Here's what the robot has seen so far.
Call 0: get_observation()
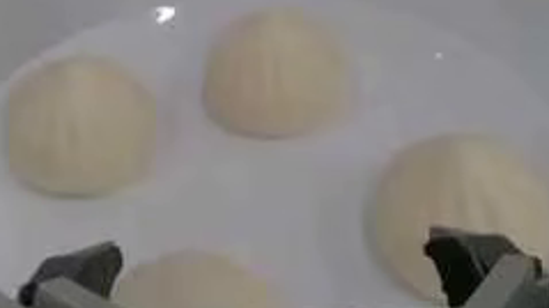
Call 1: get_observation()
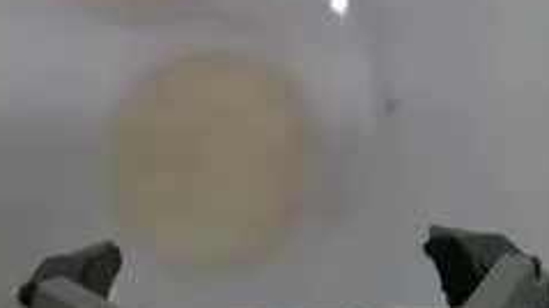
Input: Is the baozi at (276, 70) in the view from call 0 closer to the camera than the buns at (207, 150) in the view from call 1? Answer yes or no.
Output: no
